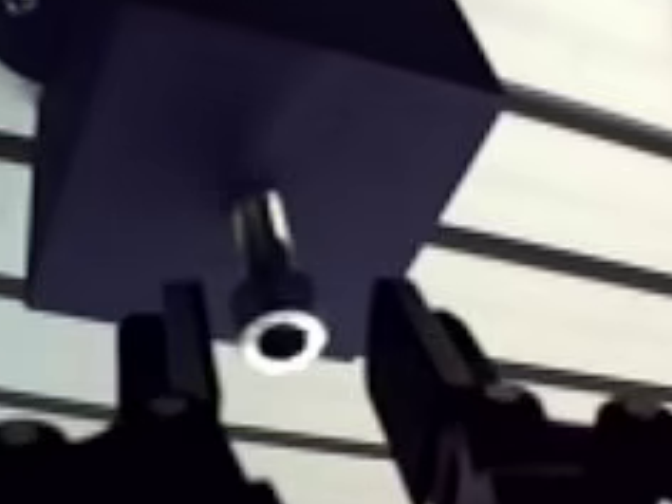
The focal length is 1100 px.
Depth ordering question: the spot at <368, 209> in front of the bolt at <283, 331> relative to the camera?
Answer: no
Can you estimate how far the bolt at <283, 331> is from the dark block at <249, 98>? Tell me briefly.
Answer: Estimated: 4.1 cm.
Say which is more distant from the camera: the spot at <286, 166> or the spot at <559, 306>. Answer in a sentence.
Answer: The spot at <559, 306> is more distant.
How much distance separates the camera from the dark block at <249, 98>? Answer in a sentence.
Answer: Its depth is about 19.1 cm.
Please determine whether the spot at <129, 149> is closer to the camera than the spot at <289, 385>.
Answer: yes
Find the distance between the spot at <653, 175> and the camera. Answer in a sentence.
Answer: I'd say 32.2 cm.
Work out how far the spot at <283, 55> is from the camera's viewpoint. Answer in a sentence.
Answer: The spot at <283, 55> sits about 18.6 cm away.
